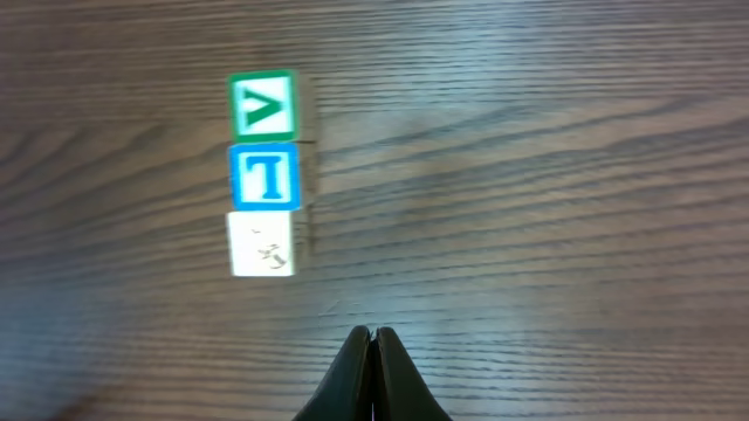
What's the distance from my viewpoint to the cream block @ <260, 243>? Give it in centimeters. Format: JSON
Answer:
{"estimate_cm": 17}
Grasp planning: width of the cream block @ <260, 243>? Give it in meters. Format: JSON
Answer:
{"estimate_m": 0.03}
